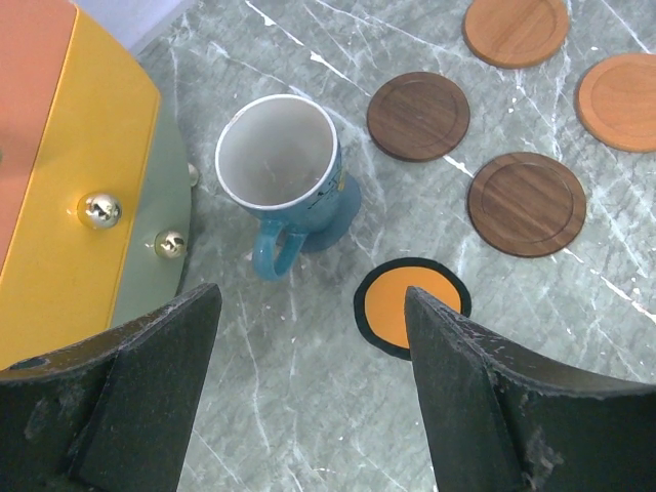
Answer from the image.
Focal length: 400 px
Prompt: Work out how far the surface at <280, 468> is from the camera's viewpoint.
Response: approximately 31.0 centimetres

Prompt: Range to the surface at <257, 224>?
Response: approximately 36.4 centimetres

Prompt: How far is it from the surface at <308, 44> over to the surface at <603, 351>?
Response: approximately 37.6 centimetres

Prompt: Which has the lower depth value, the surface at <308, 44> or the surface at <603, 351>?
Response: the surface at <603, 351>

